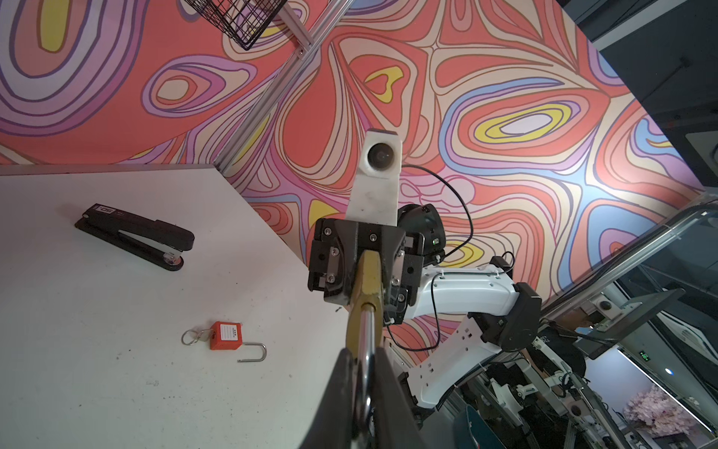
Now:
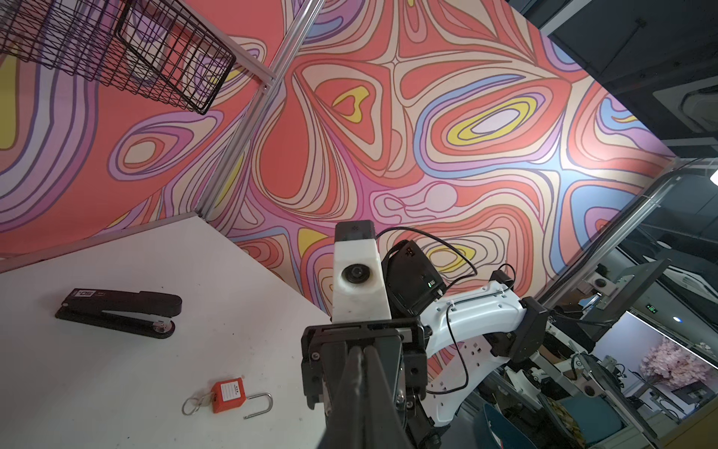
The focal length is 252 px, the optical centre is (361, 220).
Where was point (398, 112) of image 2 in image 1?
[429, 99]
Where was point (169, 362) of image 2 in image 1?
[174, 293]
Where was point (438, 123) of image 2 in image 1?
[468, 117]
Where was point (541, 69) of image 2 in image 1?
[582, 78]
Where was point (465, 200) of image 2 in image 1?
[482, 199]
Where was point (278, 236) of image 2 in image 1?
[290, 204]
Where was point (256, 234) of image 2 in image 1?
[269, 198]
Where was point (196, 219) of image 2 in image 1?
[214, 171]
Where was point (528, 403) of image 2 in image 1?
[509, 418]
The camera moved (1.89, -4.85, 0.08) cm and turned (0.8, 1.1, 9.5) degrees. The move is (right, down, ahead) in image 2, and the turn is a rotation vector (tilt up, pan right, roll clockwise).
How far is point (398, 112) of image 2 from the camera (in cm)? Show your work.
Same point in image 1: (429, 99)
Lens distortion: small, but non-square pixels can throw off triangulation
Depth by eye ≈ 71.4 cm
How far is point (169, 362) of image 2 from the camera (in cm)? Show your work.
Same point in image 1: (174, 293)
Lens distortion: small, but non-square pixels can throw off triangulation
Depth by eye ≈ 42.7 cm
